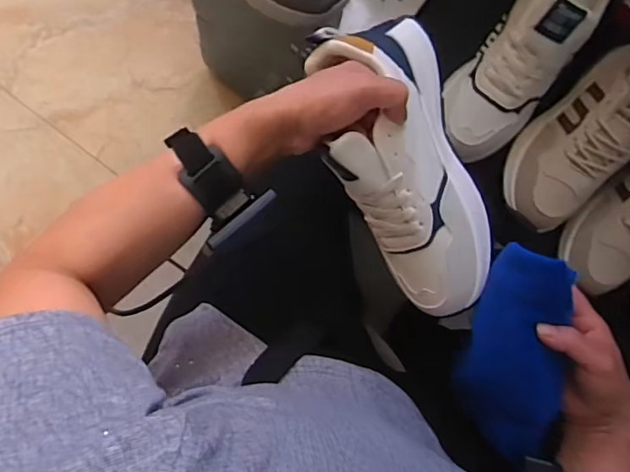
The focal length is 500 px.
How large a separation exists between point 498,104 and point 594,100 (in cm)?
11.2

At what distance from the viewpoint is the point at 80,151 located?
1.034 meters

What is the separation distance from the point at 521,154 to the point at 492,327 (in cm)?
27.3

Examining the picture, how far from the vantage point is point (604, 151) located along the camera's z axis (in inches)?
22.06

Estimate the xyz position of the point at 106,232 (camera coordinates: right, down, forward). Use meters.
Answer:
(-0.140, -0.002, 0.328)

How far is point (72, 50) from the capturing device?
1053 millimetres

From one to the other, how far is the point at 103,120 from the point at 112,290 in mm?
820

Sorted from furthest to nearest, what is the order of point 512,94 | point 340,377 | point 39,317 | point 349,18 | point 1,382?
point 349,18, point 512,94, point 340,377, point 39,317, point 1,382

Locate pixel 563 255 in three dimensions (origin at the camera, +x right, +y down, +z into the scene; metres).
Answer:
(0.304, 0.024, 0.624)

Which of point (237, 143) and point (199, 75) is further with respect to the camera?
point (199, 75)

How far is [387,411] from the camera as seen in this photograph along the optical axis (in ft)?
1.410

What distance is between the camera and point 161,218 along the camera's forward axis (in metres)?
0.346

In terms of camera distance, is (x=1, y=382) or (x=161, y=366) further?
(x=161, y=366)

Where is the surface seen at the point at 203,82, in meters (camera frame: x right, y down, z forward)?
(-0.243, -0.332, 1.074)

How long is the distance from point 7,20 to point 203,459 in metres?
1.183

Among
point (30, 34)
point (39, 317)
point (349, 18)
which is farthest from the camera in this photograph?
point (30, 34)

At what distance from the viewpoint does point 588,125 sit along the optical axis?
573 mm

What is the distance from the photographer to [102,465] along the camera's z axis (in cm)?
16.0

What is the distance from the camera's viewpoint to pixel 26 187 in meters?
1.029

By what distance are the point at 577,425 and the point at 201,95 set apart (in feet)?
3.010

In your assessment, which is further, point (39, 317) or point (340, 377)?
point (340, 377)

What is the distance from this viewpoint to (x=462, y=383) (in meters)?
0.471

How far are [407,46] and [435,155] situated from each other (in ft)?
0.341
